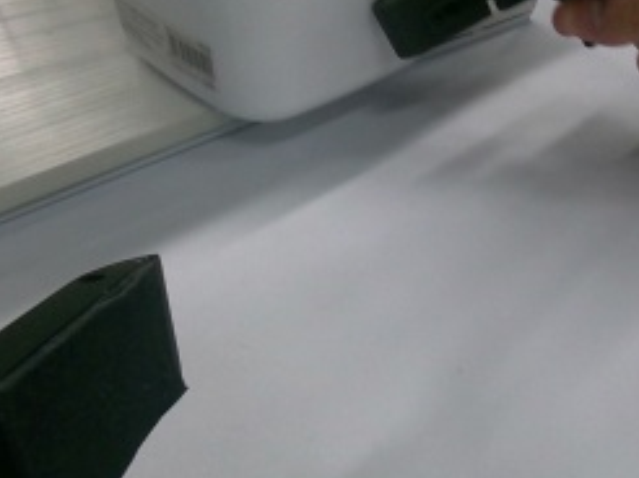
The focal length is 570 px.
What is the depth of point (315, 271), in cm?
20.2
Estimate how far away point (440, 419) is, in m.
0.169
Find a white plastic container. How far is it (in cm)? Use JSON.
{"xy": [268, 45], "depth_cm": 19.7}
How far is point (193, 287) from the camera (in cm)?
19.1
